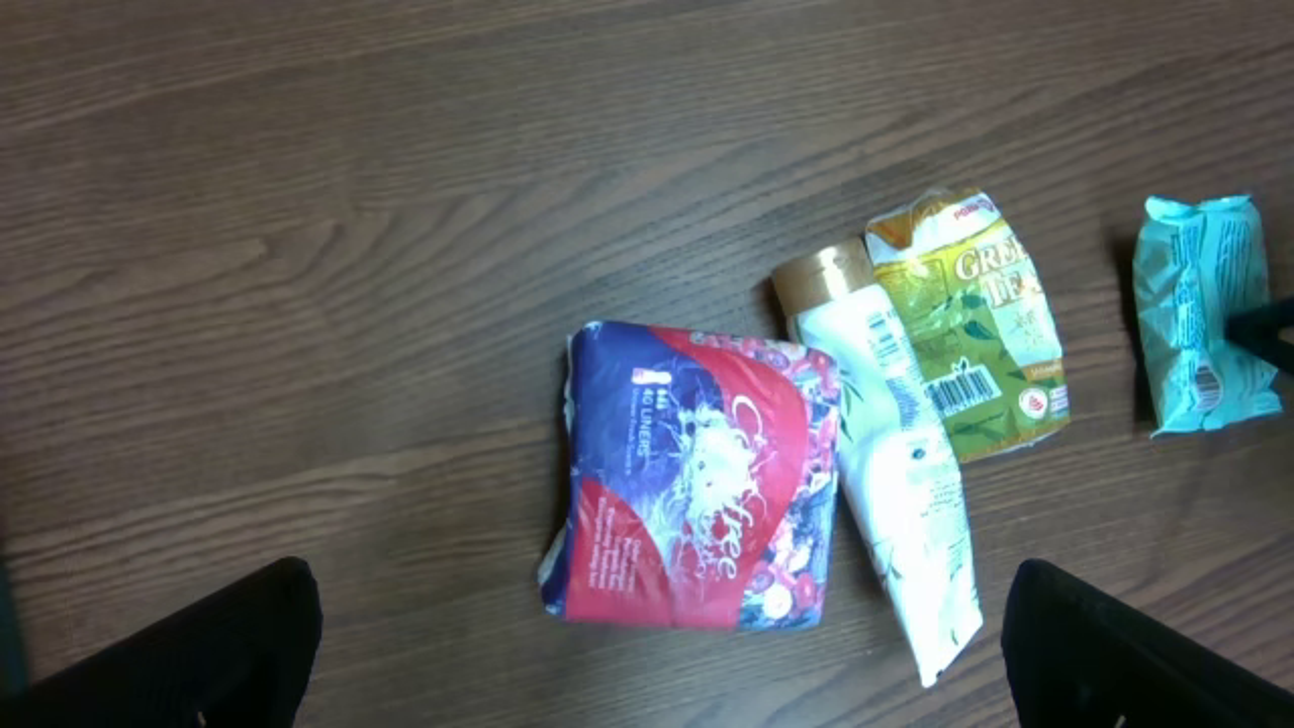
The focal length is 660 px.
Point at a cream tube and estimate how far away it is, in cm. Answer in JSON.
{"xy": [896, 458], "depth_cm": 31.3}
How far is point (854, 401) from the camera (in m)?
0.320
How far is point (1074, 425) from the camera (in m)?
0.365
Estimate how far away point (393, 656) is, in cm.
32.2
